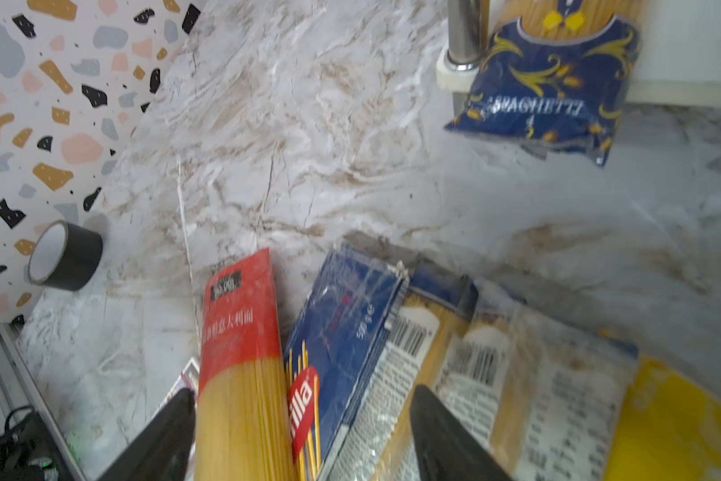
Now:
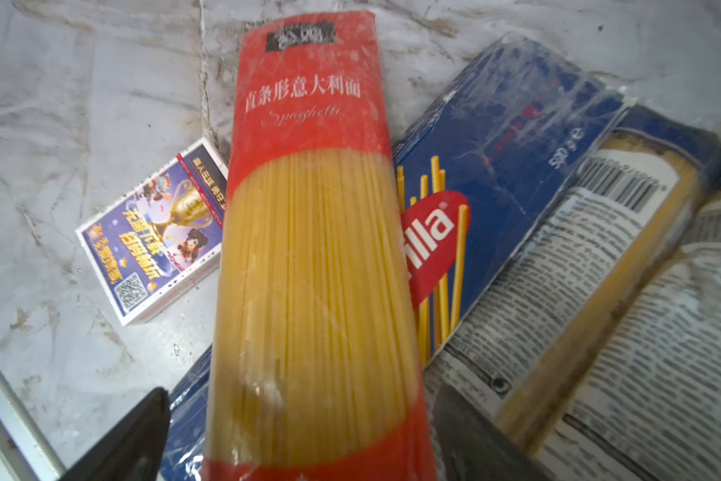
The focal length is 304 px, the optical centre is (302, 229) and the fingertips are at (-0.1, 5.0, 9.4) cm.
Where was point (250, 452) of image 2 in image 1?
out of view
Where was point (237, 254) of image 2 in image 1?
[199, 443]
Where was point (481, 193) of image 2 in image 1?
[324, 365]
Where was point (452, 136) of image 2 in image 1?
[311, 324]
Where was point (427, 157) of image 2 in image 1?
[300, 342]
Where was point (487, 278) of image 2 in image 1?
[331, 428]
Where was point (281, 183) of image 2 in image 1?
[216, 392]
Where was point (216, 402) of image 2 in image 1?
out of view
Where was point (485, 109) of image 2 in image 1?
[324, 303]
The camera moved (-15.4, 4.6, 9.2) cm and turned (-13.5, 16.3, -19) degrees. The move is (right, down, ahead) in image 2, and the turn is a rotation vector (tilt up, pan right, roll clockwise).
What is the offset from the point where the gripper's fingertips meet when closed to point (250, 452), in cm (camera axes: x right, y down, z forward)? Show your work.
Same point in image 1: out of view, so can't triangulate
Depth ≈ 9.8 cm
Right of the camera ≈ -1.7 cm
Down from the camera ≈ 6.7 cm
From the fingertips = (right, down, depth) - fingertips = (-1.7, 6.7, 9.8) - (-0.1, 5.0, 9.4) = (-1.6, 1.7, 0.4) cm
Between the fingers? maybe
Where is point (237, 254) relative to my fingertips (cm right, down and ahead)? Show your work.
Same point in image 1: (199, 443)
Lens distortion: small
Corrected for the turn = (199, 443) rotated by (13.5, -16.3, 19) degrees = (51, 318)
Shift in x = 51 - 237 = -186 px
Pixels from centre = 51 - 302 = -251 px
Depth = (focal length · move right - pixels from centre · move ahead) / shift = (304 · (-15.4) - (-251) · 9.2) / (-186) = (-4681.6 - (-2309.2)) / (-186) = -2372.4 / (-186) = 12.8 cm
Right of the camera = (x - centre x) · depth / focal length = (237 - 302) · 12.8 / 304 = -2.7 cm
Down from the camera = (y - centre y) · depth / focal length = (254 - 229) · 12.8 / 304 = 1.1 cm
From the fingertips = (right, down, depth) - fingertips = (-2.7, 1.1, 12.8) - (-0.1, 5.0, 9.4) = (-2.6, -3.9, 3.4) cm
Between the fingers? no
